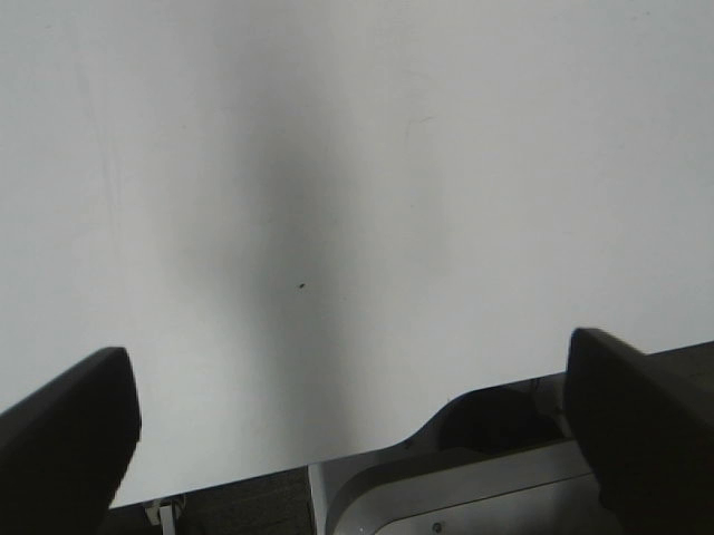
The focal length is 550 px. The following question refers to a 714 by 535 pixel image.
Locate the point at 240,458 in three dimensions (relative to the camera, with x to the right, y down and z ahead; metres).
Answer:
(-0.070, 0.132, 0.339)

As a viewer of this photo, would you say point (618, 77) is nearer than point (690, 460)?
No

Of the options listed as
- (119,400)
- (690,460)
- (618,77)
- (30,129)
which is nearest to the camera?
(690,460)

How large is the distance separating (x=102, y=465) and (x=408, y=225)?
26.2 centimetres

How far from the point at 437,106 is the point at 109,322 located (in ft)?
0.768

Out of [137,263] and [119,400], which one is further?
[137,263]

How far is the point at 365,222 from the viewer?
0.342 meters

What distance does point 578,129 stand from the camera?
36.6 cm

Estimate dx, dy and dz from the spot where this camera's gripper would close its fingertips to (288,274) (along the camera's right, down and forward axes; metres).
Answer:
(-0.041, -0.012, 0.215)

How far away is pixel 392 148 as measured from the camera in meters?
0.341

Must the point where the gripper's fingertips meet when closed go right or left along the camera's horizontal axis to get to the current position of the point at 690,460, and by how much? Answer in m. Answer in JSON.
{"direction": "right", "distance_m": 0.050}

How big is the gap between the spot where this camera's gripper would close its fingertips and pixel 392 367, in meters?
0.240

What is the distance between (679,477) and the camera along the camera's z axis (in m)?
0.085

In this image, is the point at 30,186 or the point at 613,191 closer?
the point at 30,186

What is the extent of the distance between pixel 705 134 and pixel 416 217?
0.711 feet

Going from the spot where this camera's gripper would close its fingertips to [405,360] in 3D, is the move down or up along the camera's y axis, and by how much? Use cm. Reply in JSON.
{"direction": "down", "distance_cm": 4.4}

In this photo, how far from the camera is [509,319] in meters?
0.368

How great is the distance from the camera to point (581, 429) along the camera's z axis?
0.116 meters

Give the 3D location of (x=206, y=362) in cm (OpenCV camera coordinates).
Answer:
(-8.8, 7.2, 33.0)

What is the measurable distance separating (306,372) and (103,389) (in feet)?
0.801

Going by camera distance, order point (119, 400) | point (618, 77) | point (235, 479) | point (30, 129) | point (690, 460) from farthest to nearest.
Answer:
1. point (618, 77)
2. point (235, 479)
3. point (30, 129)
4. point (119, 400)
5. point (690, 460)

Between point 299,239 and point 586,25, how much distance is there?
23.2cm

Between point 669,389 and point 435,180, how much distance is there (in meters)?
0.266

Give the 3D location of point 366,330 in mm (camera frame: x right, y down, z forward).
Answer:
(7, 55, 349)

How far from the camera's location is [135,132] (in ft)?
1.018

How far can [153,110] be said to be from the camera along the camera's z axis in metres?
0.311

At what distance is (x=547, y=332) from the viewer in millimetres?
374
